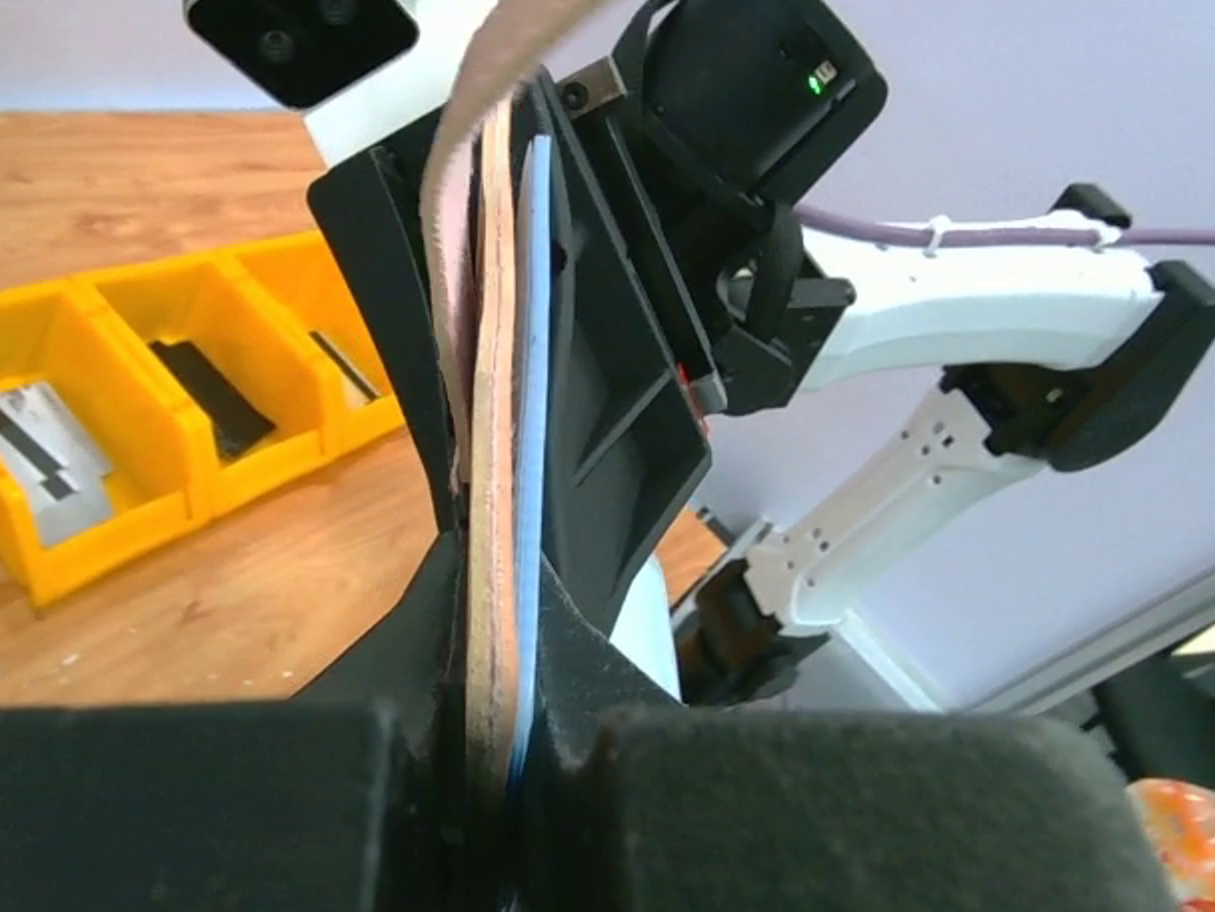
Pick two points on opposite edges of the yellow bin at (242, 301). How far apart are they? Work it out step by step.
Actual span: about 18.4 cm
Opposite edges: (74, 276), (199, 527)
Apparent span = sqrt((199 - 74)^2 + (527 - 276)^2) = 280 px
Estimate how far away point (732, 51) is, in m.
0.240
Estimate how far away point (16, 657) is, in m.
0.466
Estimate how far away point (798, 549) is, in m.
0.574
